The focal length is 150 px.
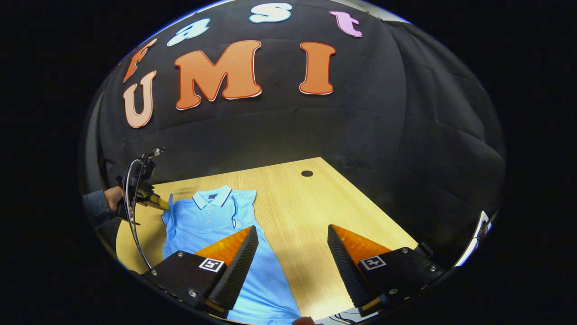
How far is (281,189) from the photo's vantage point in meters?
0.510

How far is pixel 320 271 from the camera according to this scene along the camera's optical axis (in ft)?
0.737

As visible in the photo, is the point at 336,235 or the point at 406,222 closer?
the point at 336,235

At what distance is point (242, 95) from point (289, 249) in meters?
0.561

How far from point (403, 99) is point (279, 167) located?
746 millimetres

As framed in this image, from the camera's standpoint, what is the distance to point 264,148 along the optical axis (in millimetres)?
624

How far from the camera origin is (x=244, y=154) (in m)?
0.616

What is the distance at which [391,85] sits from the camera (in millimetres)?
484

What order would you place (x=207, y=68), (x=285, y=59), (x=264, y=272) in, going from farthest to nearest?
(x=285, y=59)
(x=207, y=68)
(x=264, y=272)

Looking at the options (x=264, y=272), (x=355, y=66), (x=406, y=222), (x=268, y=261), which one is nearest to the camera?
(x=264, y=272)

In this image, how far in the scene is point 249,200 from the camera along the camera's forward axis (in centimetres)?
44.1

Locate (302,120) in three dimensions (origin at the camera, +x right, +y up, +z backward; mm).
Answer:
(53, 221, -584)

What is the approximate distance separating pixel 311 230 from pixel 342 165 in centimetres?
53.7

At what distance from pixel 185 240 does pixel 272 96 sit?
0.605 metres

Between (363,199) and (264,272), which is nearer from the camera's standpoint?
(264,272)

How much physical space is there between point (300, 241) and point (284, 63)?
2.131 ft

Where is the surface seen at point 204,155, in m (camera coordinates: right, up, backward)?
(-0.372, 0.055, -0.557)

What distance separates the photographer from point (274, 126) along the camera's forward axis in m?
0.570

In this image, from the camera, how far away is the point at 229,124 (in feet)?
1.670

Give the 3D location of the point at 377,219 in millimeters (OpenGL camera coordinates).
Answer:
(251, -171, -336)

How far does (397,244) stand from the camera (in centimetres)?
23.9

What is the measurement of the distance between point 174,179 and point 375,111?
1.101m

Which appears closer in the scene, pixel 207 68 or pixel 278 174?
pixel 207 68
